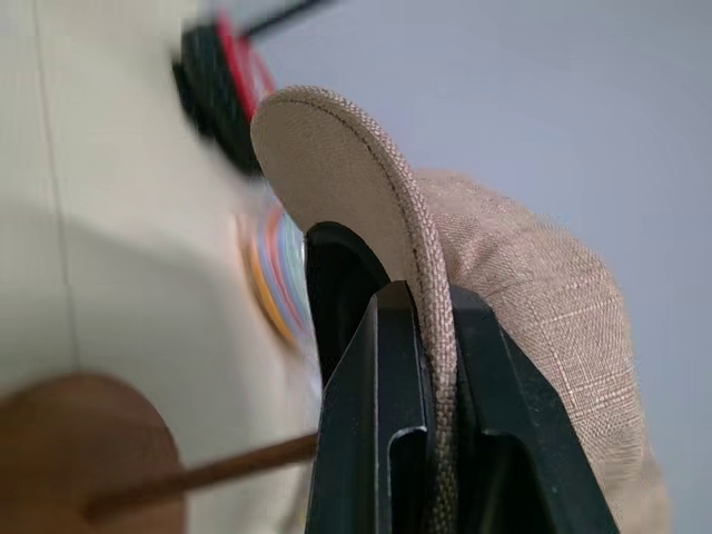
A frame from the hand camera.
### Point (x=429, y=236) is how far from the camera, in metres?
0.075

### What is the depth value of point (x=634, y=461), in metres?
0.098

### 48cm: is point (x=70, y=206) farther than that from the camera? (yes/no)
no

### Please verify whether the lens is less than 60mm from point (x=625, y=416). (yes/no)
no

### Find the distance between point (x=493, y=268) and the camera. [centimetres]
11.0

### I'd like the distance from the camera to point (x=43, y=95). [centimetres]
30.6

